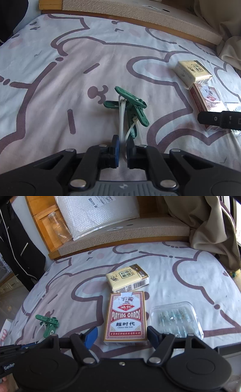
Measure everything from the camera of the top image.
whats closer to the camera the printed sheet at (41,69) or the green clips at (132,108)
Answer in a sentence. Between the printed sheet at (41,69) and the green clips at (132,108), the one more in the foreground is the green clips.
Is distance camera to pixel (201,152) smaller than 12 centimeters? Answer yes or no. no
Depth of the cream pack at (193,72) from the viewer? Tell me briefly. The cream pack at (193,72) sits 25.8 centimeters from the camera.
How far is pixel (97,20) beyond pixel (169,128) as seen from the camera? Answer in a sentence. How much farther pixel (97,20) is than pixel (169,128) from the camera: 20.4 centimeters.
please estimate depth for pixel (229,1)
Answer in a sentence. From where the picture was taken, pixel (229,1) is about 40.0 centimeters away.
